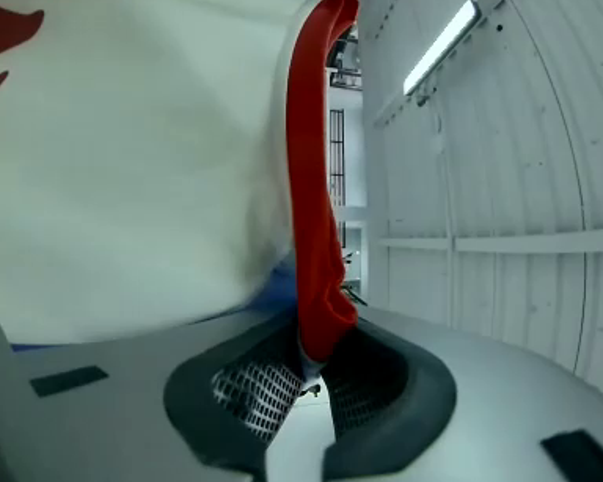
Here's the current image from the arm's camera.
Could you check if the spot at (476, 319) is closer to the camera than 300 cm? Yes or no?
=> yes
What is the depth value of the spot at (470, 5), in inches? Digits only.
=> 35.2
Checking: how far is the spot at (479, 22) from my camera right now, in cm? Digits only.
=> 115.0
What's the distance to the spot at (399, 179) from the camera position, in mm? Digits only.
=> 2968
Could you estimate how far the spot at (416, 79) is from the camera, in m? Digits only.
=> 1.764
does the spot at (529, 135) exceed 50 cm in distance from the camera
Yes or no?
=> yes
